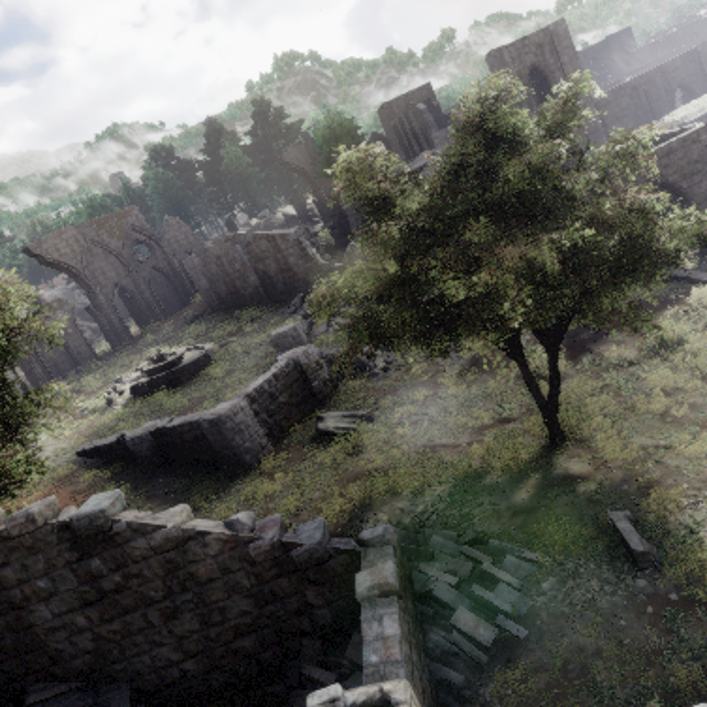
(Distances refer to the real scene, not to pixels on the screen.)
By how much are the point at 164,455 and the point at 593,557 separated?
18.0 m

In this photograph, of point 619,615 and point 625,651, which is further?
point 619,615

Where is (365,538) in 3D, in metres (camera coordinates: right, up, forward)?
(0.27, -3.71, 12.23)

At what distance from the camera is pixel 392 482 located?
17779mm

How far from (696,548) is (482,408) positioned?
9.69 metres

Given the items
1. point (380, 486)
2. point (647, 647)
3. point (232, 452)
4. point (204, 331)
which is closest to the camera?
point (647, 647)

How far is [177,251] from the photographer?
179 feet

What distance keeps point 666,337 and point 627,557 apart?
9566 mm

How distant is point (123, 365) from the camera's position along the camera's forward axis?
42.2m

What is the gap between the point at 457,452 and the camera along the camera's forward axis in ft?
61.0

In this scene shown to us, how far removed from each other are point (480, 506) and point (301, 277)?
3038 centimetres

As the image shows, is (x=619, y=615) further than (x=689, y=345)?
No

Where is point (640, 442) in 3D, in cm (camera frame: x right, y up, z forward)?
(762, -235, 1565)

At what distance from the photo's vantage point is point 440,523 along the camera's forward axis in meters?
15.4

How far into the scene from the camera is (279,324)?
3938 cm

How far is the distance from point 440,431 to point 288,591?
903cm

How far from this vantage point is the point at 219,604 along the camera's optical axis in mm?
12459

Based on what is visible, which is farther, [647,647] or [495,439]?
[495,439]

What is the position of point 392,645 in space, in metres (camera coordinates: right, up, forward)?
(0.65, -4.71, 9.86)

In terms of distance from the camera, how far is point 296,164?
65.3m

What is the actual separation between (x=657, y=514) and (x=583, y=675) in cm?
407

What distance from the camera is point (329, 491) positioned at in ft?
62.1

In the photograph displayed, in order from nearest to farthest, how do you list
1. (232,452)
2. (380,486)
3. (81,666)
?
(81,666) → (380,486) → (232,452)
